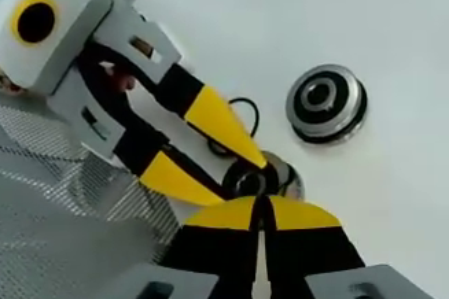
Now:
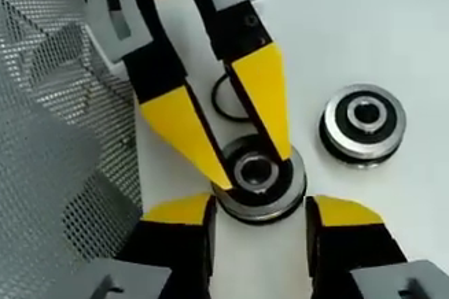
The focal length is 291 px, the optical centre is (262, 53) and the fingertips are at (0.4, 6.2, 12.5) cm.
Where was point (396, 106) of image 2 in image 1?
[342, 74]
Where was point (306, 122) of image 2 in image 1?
[282, 124]
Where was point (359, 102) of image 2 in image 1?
[308, 89]
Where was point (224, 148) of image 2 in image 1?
[222, 181]
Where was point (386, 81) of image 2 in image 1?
[329, 57]
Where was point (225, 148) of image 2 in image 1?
[223, 180]
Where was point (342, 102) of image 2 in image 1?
[297, 95]
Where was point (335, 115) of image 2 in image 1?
[295, 110]
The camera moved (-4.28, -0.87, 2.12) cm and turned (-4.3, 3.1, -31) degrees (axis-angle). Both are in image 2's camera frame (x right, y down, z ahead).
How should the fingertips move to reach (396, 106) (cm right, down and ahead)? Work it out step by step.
In image 1: (342, 74)
Lens distortion: too large to triangulate
Depth ≈ 13.5 cm
Right of the camera ≈ 6.8 cm
Down from the camera ≈ 2.7 cm
Offset = (right, down, depth) - fingertips = (6.8, 2.7, 13.5) - (0.4, 6.2, 12.5) = (6.4, -3.5, 1.0) cm
Between the fingers? no
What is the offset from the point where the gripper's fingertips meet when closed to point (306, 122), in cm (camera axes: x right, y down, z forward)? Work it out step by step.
In image 1: (282, 124)
Lens distortion: small
With the camera's turn undone = (282, 124) rotated by (4.3, -3.1, 31) degrees = (234, 98)
Parallax in x = 234 - 306 = -72 px
Pixels from centre = 234 - 262 = -28 px
Depth = (focal length · move right - pixels from centre · move ahead) / parallax = (291 · (-4.28) - (-28) · 2.12) / (-72) = (-1245.48 - (-59.36)) / (-72) = -1186.12 / (-72) = 16.5 cm
Right of the camera ≈ 2.6 cm
Down from the camera ≈ 4.1 cm
Offset = (right, down, depth) - fingertips = (2.6, 4.1, 16.5) - (0.4, 6.2, 12.5) = (2.2, -2.1, 4.0) cm
Between the fingers? no
